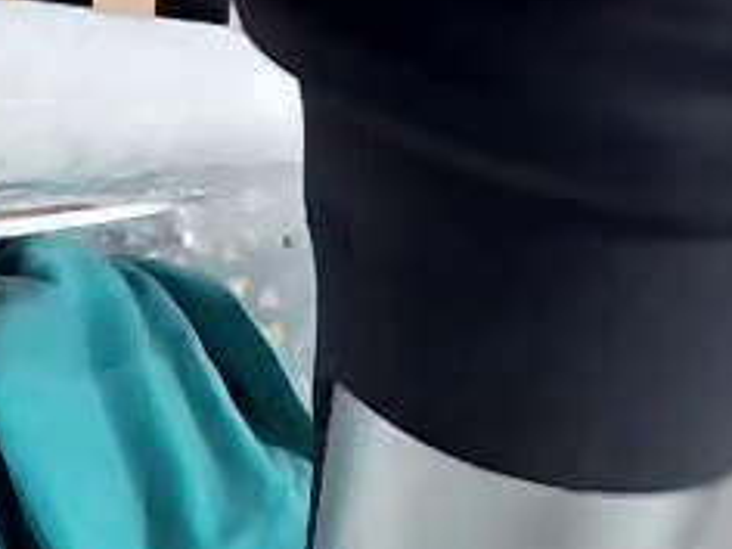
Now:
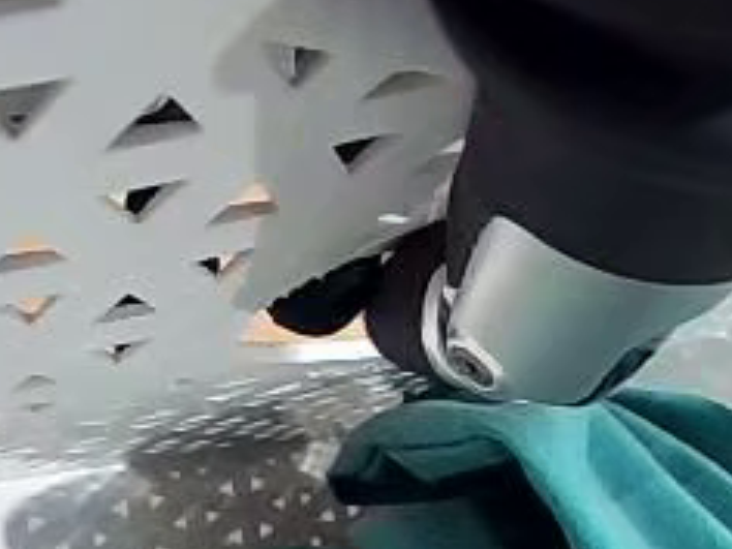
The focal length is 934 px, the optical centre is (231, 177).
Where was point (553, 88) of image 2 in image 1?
on the gripper
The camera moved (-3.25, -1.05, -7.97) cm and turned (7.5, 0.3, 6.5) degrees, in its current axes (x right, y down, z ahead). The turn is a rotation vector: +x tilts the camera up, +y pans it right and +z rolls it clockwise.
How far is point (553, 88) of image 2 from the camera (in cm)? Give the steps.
Same point in image 1: it moves with the camera, so can't triangulate
Estimated depth ~ 6.3 cm
